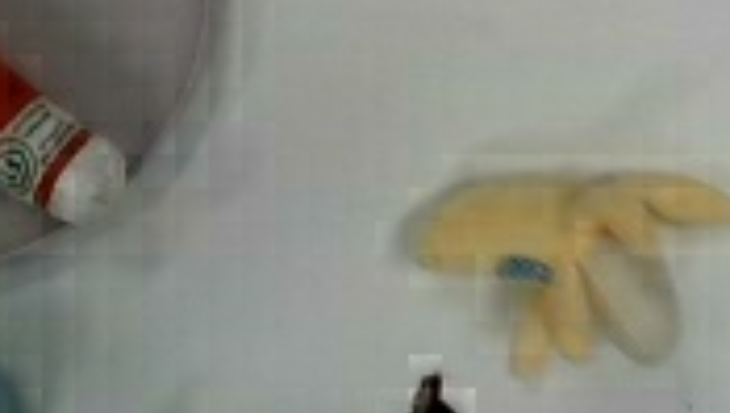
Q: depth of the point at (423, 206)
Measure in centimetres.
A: 53.6 cm
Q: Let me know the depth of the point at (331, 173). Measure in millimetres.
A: 536 mm
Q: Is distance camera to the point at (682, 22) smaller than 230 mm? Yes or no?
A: no
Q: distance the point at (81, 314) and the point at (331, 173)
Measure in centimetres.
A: 11.7 cm
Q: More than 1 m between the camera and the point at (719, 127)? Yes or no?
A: no
